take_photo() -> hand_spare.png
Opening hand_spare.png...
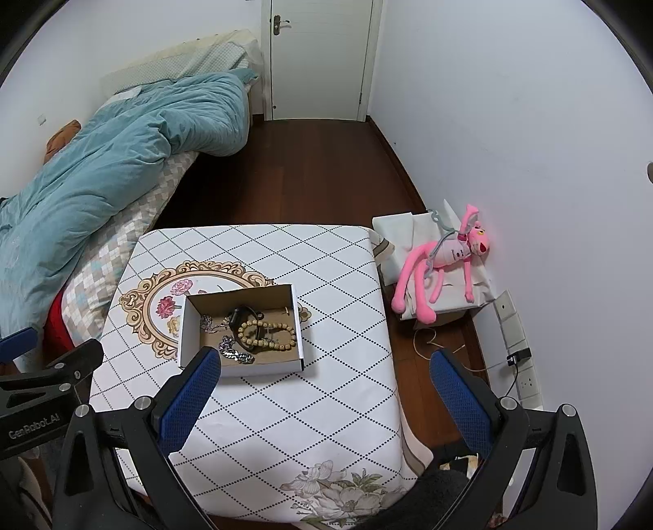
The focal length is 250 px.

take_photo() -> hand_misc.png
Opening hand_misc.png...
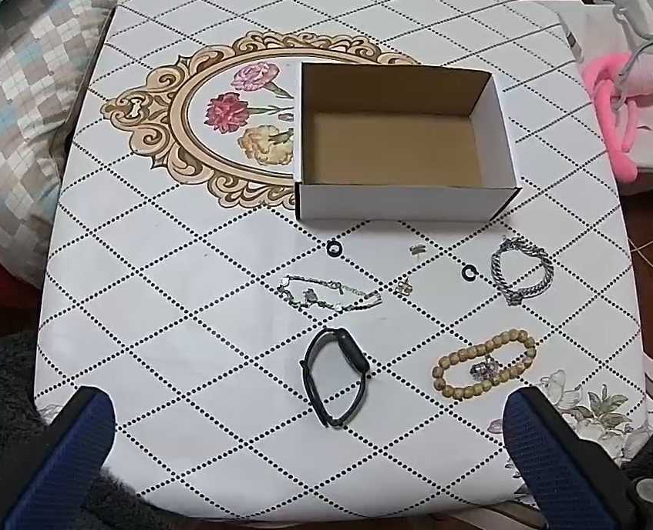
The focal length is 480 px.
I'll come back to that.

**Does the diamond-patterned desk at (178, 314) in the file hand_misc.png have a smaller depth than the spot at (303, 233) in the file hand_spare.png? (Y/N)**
Y

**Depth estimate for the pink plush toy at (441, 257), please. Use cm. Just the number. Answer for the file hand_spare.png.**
78.5

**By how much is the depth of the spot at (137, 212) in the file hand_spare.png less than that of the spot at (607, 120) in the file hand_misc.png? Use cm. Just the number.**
18.1

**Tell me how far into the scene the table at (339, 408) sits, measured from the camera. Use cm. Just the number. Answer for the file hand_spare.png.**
34.1

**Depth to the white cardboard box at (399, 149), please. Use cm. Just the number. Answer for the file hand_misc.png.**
42.8

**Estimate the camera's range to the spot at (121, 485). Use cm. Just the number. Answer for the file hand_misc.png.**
33.0

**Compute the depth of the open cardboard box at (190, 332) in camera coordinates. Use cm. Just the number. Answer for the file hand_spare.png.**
34.7

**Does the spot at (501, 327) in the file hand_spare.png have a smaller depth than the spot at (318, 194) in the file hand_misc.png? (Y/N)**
N

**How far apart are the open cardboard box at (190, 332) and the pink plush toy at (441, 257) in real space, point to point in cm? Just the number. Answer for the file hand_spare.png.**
76.1

